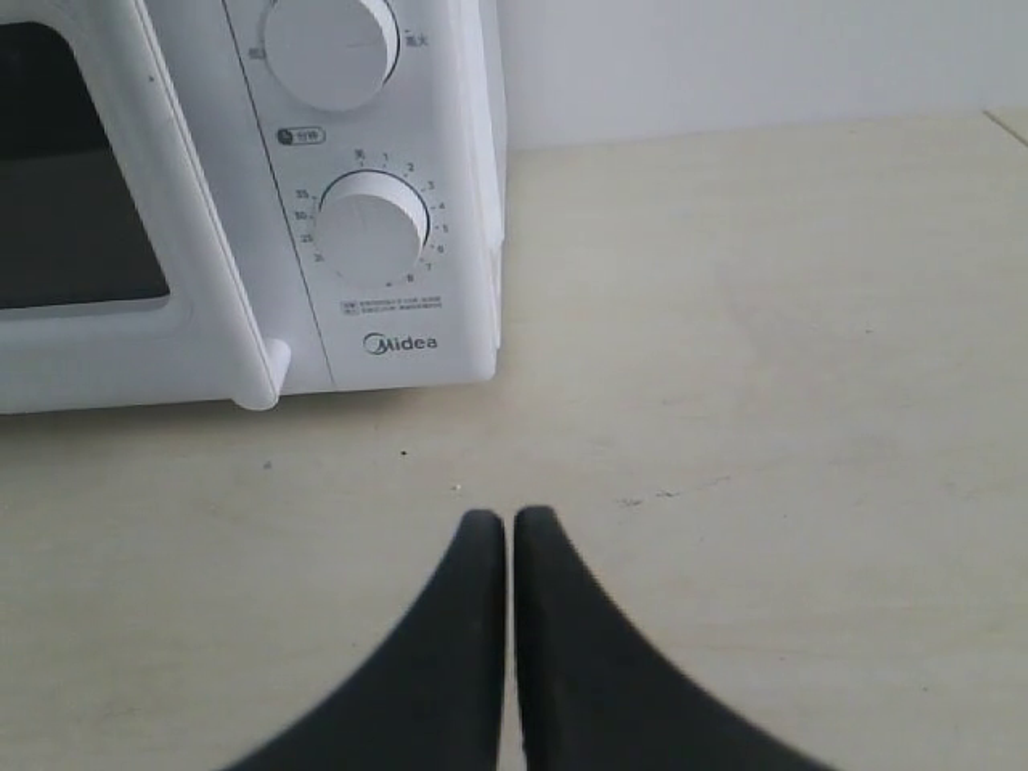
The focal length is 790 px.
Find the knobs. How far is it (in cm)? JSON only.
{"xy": [373, 230], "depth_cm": 32.7}
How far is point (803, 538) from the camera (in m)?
0.329
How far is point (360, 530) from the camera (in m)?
0.353
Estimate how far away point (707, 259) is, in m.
0.514
